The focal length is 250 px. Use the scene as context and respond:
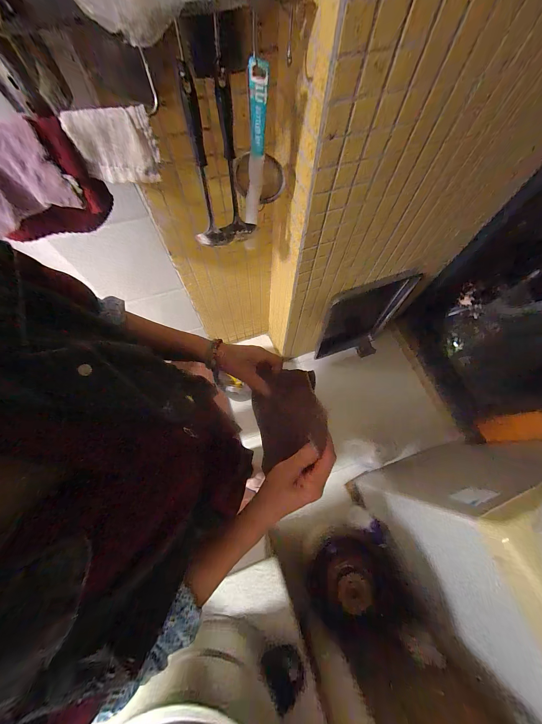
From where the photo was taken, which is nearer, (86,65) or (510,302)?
(86,65)

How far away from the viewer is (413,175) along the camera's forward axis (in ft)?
1.958

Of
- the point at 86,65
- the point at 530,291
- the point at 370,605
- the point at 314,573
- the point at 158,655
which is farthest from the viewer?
the point at 530,291

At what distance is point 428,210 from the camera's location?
0.744 metres

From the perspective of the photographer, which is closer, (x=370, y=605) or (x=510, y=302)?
(x=370, y=605)

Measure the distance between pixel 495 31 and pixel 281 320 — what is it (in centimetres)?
77.0

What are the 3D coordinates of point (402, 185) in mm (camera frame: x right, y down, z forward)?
(322, -429, 614)

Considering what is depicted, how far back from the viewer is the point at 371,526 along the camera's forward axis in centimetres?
100.1

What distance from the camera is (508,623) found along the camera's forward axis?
0.549m

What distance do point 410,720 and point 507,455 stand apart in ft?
2.816

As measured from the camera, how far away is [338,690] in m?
0.704

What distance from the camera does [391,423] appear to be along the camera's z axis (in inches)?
52.70

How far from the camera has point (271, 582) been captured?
479 mm

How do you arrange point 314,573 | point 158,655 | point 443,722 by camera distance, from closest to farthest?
1. point 158,655
2. point 443,722
3. point 314,573

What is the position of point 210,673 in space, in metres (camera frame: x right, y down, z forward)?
(-0.087, 0.451, 0.364)

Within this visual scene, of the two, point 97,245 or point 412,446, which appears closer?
point 97,245

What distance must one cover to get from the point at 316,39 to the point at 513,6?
281mm

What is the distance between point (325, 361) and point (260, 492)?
1.274 metres

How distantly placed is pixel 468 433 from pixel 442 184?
3.266 ft

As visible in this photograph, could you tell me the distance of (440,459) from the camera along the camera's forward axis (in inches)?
44.31

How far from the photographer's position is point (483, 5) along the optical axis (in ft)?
1.160

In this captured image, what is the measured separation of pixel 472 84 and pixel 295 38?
33.4cm

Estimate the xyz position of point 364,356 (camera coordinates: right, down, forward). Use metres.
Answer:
(0.557, -0.035, 1.495)
